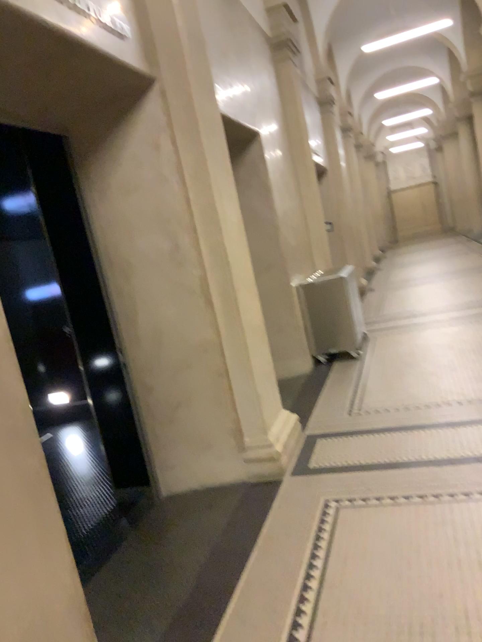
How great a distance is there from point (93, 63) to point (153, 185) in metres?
0.87

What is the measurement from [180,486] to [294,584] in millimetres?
1415

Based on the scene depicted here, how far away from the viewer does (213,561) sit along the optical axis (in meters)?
2.81

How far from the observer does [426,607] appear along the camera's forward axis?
2172 millimetres

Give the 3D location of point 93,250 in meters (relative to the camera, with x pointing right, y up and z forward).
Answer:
(-0.97, 0.42, 3.53)

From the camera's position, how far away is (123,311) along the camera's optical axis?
3582 millimetres

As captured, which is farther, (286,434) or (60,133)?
(286,434)

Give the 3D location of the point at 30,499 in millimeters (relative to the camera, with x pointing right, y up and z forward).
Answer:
(-693, -613, 1760)

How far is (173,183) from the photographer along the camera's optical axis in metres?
3.47

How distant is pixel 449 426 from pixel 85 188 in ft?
10.0

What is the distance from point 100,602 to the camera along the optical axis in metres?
2.66

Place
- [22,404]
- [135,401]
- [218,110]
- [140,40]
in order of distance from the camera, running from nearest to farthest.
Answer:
[22,404]
[140,40]
[135,401]
[218,110]

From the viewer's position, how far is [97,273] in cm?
354

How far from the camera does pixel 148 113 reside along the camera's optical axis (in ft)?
11.2

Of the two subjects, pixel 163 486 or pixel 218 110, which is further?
pixel 218 110

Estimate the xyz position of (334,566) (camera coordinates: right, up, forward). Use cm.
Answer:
(45, -122, 256)

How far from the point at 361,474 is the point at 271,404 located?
81 cm

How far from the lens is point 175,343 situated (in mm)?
3605

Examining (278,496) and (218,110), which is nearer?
(278,496)

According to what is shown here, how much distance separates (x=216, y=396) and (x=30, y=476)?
77.1 inches

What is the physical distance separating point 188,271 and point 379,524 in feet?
6.28

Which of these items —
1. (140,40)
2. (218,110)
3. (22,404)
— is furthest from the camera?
(218,110)

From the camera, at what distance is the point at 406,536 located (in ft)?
8.75
